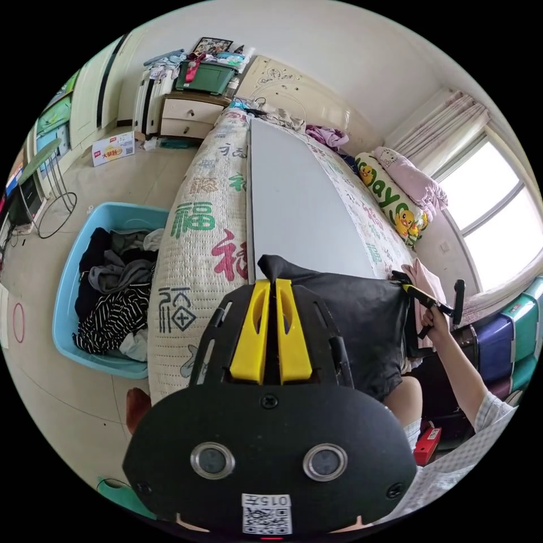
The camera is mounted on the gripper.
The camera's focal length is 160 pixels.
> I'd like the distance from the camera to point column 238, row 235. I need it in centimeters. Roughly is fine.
approx. 33 centimeters
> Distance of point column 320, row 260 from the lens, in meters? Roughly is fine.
approx. 0.39 meters
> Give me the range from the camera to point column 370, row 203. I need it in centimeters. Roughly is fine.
approx. 103 centimeters
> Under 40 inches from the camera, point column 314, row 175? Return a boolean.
true
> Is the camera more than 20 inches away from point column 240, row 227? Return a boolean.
false
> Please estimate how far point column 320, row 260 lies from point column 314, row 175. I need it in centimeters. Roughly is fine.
approx. 52 centimeters
